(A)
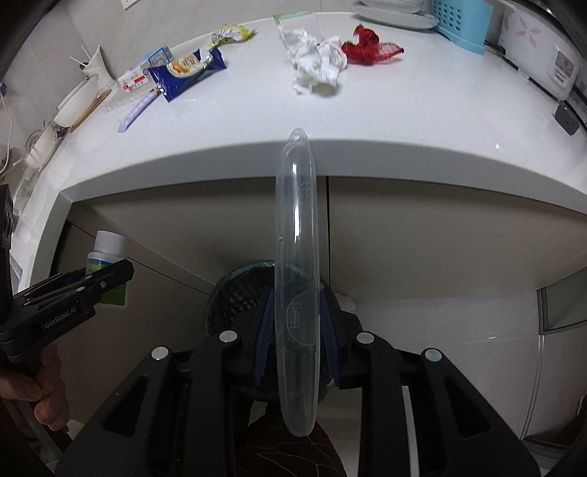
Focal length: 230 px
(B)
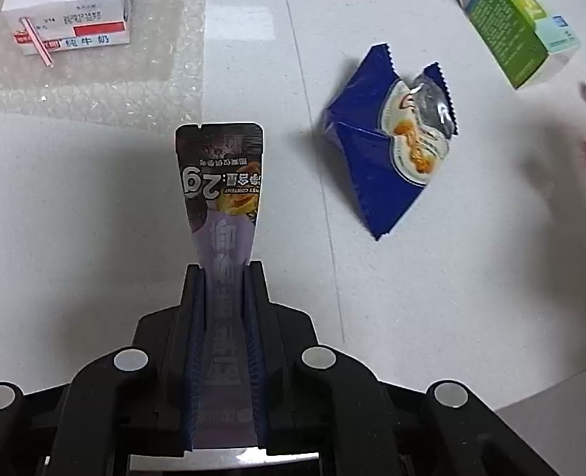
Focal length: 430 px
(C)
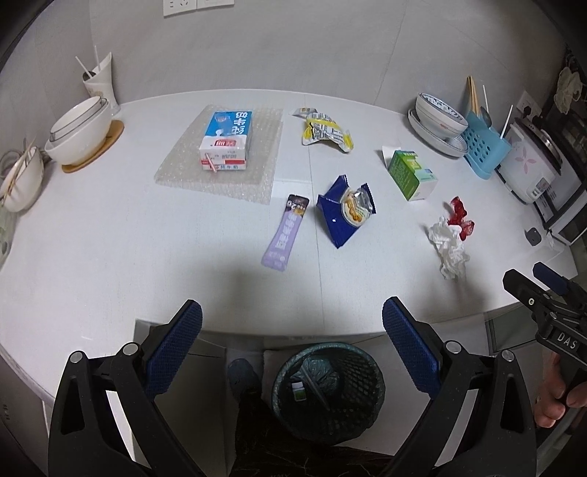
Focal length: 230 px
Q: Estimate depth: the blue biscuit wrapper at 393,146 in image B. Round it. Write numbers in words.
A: Eighteen centimetres.
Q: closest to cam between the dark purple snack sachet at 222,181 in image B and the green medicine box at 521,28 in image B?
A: The dark purple snack sachet.
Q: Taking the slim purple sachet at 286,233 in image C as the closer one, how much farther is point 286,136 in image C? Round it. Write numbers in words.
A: Eleven centimetres.
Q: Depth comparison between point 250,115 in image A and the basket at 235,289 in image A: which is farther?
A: The basket at 235,289 in image A.
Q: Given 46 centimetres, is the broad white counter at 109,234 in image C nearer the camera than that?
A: Yes.
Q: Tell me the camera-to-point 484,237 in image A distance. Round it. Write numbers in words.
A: Twenty-five centimetres.
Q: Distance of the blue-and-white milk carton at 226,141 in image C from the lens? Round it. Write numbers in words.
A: Twenty-eight centimetres.
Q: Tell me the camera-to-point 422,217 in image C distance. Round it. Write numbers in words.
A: Thirty-one centimetres.
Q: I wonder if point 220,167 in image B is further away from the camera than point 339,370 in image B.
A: Yes.
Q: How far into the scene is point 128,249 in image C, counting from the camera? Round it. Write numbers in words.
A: Twenty-three centimetres.
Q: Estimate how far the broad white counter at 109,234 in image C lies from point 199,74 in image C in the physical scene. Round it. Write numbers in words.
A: Forty-five centimetres.
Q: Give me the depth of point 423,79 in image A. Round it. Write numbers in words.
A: Sixteen centimetres.
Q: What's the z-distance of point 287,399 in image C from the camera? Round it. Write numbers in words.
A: Fifty-four centimetres.
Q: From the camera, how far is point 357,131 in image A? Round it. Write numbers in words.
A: Thirteen centimetres.
